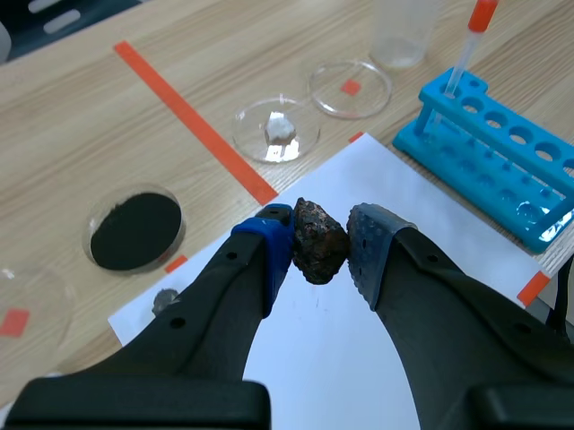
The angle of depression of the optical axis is 59°.
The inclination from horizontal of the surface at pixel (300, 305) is 0°.
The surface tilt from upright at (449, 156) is 86°.
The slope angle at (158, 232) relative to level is 2°.
